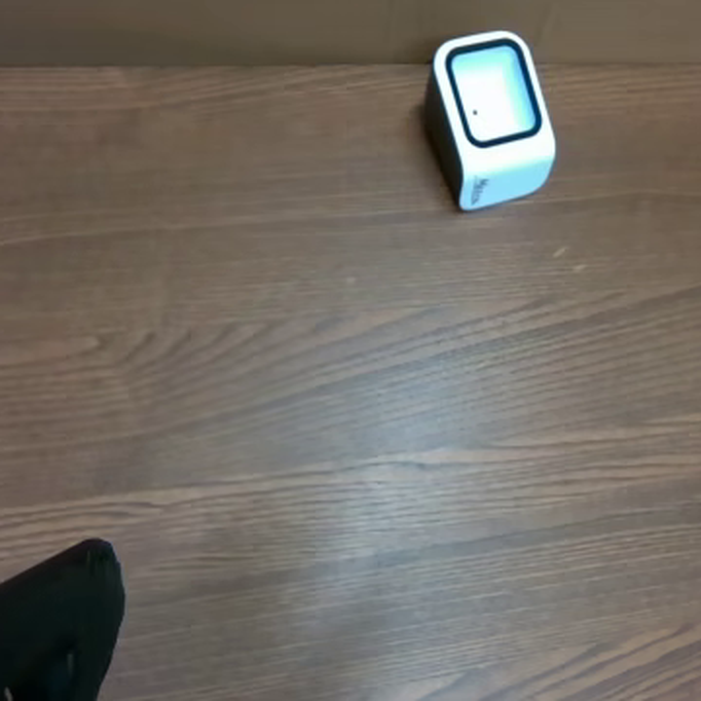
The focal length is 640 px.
> Before grasping, the arm should get the white cube-shaped scanner into the image centre. Should the camera yaw right or left?
a. right b. left
a
> Pulling the white cube-shaped scanner toward the side edge of the photo it's closest to: right or left?
a. left b. right
b
